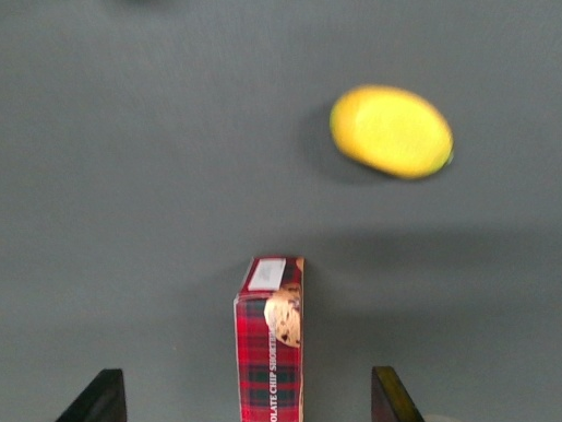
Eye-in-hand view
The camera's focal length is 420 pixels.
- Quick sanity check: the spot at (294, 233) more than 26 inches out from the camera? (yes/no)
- no
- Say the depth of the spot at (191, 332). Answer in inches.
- It's about 13.1 inches away.
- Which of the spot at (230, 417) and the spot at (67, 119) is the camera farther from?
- My answer is the spot at (230, 417).
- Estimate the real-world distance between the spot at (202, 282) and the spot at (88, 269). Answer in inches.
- I'd say 3.5 inches.
